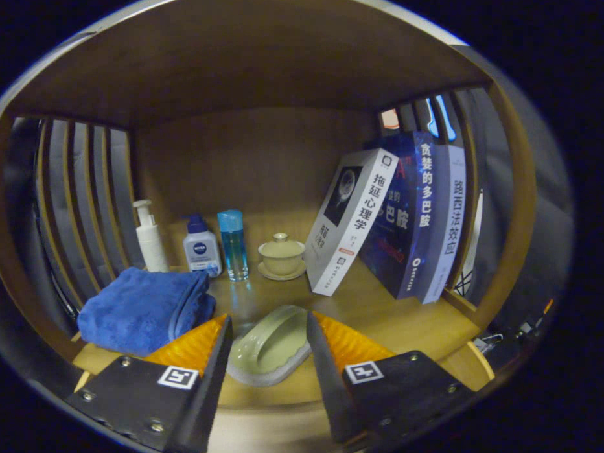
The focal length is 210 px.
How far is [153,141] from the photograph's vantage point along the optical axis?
1.055 ft

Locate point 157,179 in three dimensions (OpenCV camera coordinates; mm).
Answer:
(-285, -116, 347)

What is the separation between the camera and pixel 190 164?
0.36 m

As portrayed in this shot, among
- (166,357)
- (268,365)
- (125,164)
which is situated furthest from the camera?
(125,164)

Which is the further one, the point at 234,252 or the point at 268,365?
the point at 234,252

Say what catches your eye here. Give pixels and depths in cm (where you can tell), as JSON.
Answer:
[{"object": "folded blue towel", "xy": [140, 311], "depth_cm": 16.3}, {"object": "saucer", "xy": [282, 277], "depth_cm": 34.5}, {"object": "clear blue bottle", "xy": [232, 246]}, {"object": "wooden countertop", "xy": [399, 325], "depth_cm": 23.0}, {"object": "white pump bottle", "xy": [151, 238], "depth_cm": 29.9}]

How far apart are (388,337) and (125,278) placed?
37.5 cm

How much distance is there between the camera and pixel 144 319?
0.501 feet

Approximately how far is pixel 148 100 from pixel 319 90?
0.28 m

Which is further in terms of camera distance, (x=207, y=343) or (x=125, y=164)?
(x=125, y=164)

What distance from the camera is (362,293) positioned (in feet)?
1.03

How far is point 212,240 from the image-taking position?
34.4cm

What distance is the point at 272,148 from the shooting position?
38.7 centimetres

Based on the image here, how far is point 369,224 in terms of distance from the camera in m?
0.28

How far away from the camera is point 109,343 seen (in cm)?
11.7

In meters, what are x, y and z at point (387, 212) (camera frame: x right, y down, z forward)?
(0.135, -0.025, 0.314)

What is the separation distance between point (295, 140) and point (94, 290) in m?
0.46

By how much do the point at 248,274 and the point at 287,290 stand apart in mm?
93
